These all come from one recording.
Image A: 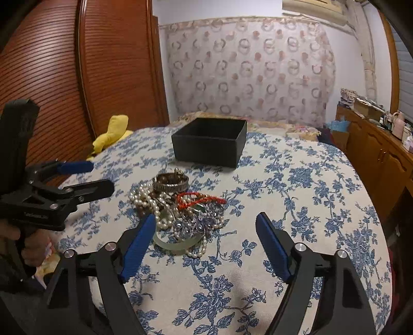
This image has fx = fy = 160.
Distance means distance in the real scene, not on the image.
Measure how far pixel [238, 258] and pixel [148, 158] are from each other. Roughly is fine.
Going straight from pixel [238, 258] to pixel [148, 158] covers 0.29 meters.
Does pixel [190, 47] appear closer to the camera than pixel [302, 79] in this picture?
No
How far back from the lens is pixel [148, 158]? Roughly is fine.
The distance from the camera to pixel [148, 158] is 0.35 meters.
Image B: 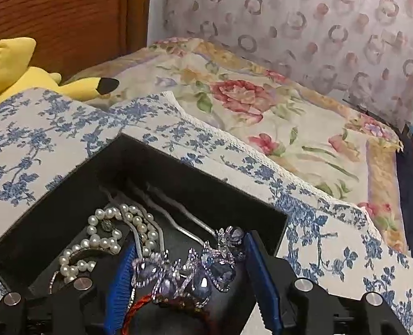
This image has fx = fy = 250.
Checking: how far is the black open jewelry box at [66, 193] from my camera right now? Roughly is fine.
The camera sees the black open jewelry box at [66, 193] at a depth of 0.14 meters.
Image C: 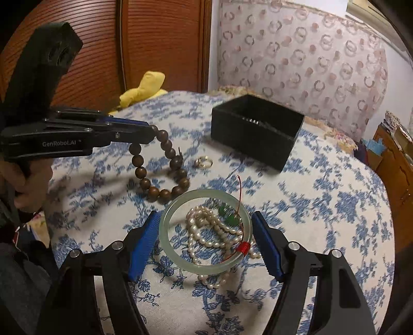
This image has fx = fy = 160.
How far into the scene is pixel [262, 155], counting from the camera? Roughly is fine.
Along the camera's viewing axis, pixel [262, 155] is 0.22 meters out.
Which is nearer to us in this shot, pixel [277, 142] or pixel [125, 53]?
The nearer to the camera, of pixel [277, 142] and pixel [125, 53], is pixel [277, 142].
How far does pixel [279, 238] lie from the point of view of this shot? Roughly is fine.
From the lens, pixel [279, 238] is about 0.08 meters away.
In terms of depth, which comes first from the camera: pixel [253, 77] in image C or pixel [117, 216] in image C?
Looking at pixel [253, 77] in image C and pixel [117, 216] in image C, what sits nearer the lens is pixel [117, 216] in image C.
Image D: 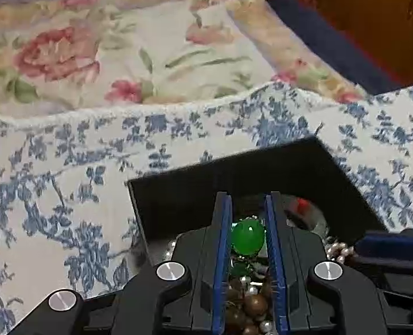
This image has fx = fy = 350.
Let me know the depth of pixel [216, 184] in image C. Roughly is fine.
The picture puts pixel [216, 184] in image C at a depth of 0.19 meters.
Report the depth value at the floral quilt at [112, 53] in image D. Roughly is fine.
The picture puts the floral quilt at [112, 53] in image D at a depth of 0.90 meters.
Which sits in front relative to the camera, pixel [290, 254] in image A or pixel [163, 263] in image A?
Of the two, pixel [290, 254] in image A and pixel [163, 263] in image A, the one nearest the camera is pixel [290, 254] in image A.
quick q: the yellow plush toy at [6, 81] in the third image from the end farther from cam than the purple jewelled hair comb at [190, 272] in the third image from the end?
Yes
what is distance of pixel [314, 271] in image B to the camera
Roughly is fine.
The range from the camera to pixel [314, 271] in image B is 0.17 meters.
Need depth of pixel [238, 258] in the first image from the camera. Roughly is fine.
The depth of pixel [238, 258] in the first image is 0.15 meters.
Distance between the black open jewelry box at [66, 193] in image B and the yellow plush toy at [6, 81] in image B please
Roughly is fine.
Going straight from the black open jewelry box at [66, 193] in image B to the yellow plush toy at [6, 81] in image B covers 0.50 meters.
